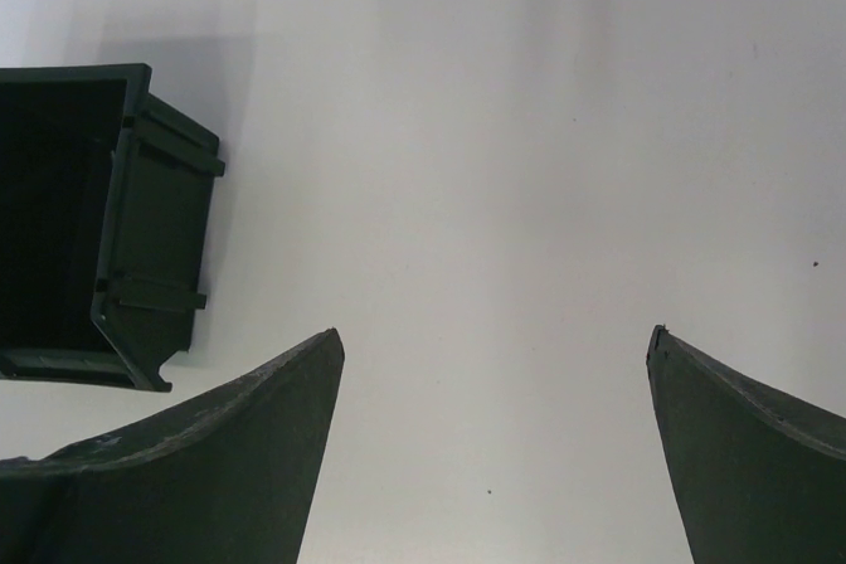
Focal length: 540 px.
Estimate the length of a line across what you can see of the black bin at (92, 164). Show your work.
Actual size ~ 18.1 cm
Edge pixels: (92, 67), (92, 383)
Apparent size = 383 - 67 = 316 px
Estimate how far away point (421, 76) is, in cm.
35.1
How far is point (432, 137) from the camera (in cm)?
34.3
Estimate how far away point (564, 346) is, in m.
0.310
